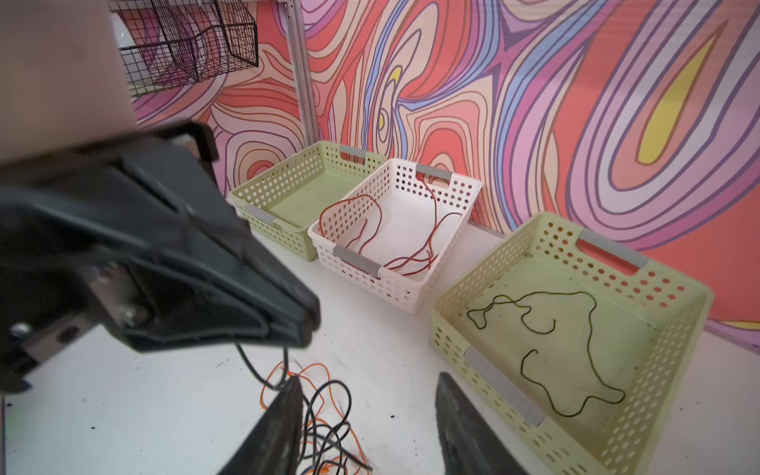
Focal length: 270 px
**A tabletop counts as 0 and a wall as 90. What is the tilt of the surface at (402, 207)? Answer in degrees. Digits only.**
2

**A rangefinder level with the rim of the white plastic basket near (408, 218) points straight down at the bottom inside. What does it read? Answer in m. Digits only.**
0.080

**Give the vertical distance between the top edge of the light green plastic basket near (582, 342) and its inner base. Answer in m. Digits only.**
0.080

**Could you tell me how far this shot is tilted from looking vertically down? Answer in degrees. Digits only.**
49

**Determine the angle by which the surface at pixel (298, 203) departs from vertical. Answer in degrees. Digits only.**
87

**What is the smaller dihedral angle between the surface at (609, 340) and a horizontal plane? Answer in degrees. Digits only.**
1

